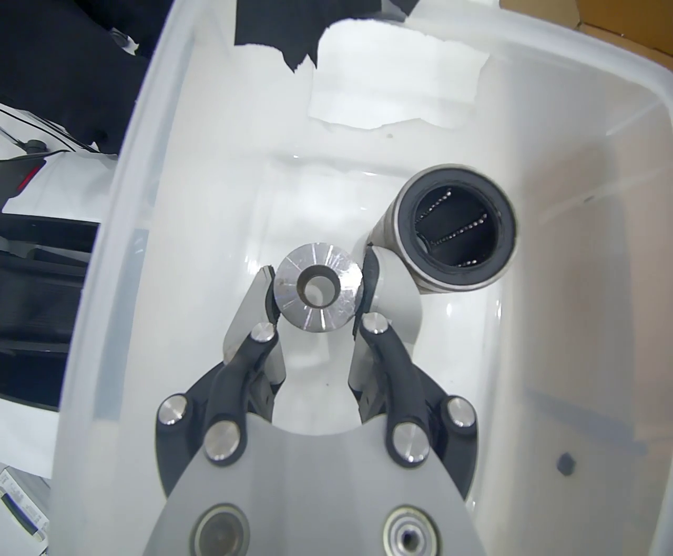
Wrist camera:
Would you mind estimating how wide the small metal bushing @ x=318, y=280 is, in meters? Approximately 0.038 m
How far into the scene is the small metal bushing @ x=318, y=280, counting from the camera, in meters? Approximately 0.118 m
